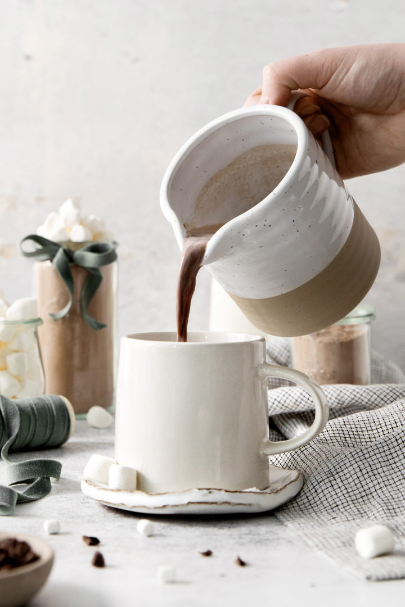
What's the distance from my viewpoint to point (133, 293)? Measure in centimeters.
104.8 centimeters
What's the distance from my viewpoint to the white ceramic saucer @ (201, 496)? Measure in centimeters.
56.1 centimeters
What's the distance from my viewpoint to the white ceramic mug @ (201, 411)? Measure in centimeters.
57.3 centimeters
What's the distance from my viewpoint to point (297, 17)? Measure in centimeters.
100.5 centimeters
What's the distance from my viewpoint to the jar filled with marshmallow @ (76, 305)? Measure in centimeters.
83.4 centimeters
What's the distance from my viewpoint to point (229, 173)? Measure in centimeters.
64.8 centimeters
